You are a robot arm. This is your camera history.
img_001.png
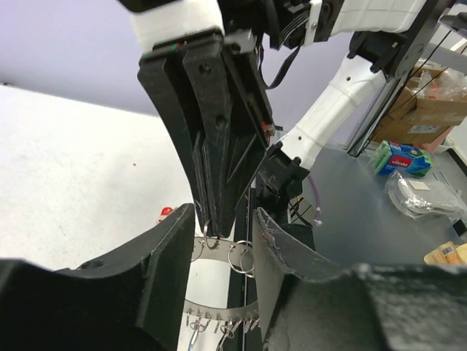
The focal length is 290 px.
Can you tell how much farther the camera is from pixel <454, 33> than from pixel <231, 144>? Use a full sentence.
Relative to the camera, pixel <454, 33> is deeper than pixel <231, 144> by 15.6 inches.

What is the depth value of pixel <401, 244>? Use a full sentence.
The camera depth at pixel <401, 244> is 24.2 inches.

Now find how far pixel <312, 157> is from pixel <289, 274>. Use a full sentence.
In the real scene, pixel <289, 274> and pixel <312, 157> are separated by 18.2 inches, point to point.

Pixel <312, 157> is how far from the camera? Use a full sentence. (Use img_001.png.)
The camera depth at pixel <312, 157> is 19.9 inches.

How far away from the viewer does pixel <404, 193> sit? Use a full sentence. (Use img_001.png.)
The distance between the lens and pixel <404, 193> is 26.0 inches.

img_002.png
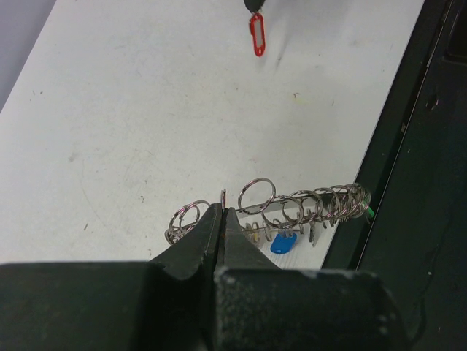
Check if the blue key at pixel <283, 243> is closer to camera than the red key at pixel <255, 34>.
Yes

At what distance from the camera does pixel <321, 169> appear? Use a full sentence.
The range from the camera to pixel <321, 169> is 13.7 inches.

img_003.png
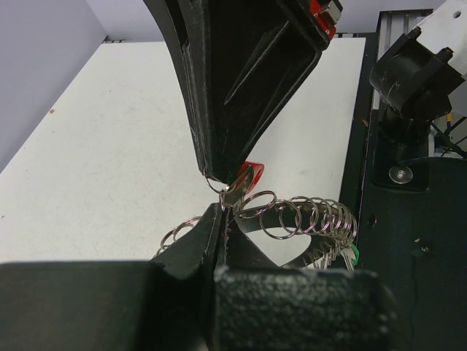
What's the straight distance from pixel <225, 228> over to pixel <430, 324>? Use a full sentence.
Measured in 3D, the distance from pixel <225, 228> to pixel <430, 324> is 13.1 inches.

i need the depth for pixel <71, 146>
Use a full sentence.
From the lens, pixel <71, 146> is about 24.3 inches away.

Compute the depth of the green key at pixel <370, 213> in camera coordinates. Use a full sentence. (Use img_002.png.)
Relative to the camera, the green key at pixel <370, 213> sits at a depth of 12.6 inches.

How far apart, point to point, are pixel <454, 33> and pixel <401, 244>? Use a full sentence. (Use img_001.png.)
The segment joining pixel <454, 33> and pixel <401, 244> has a length of 18.1 inches.

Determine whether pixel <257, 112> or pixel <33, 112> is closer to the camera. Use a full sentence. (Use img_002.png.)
When pixel <257, 112> and pixel <33, 112> are compared by distance to the camera, the closer is pixel <257, 112>.

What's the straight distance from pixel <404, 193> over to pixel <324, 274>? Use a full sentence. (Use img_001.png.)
Measured in 3D, the distance from pixel <404, 193> to pixel <324, 274> is 27.8 inches.

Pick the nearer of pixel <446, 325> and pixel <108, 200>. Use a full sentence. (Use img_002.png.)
When pixel <446, 325> and pixel <108, 200> are compared by distance to the camera, the closer is pixel <446, 325>.

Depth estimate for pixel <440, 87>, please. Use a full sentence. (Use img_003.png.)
Pixel <440, 87> lies at roughly 12.6 inches from the camera.

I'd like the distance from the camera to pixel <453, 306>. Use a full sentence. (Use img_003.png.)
Seen from the camera, pixel <453, 306> lies at a depth of 12.5 inches.

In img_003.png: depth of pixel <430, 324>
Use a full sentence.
In camera coordinates, pixel <430, 324> has a depth of 12.3 inches.

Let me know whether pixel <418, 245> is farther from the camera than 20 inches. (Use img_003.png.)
No

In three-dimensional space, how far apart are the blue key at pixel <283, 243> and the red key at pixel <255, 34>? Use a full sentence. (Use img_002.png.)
The blue key at pixel <283, 243> and the red key at pixel <255, 34> are 11.7 inches apart.

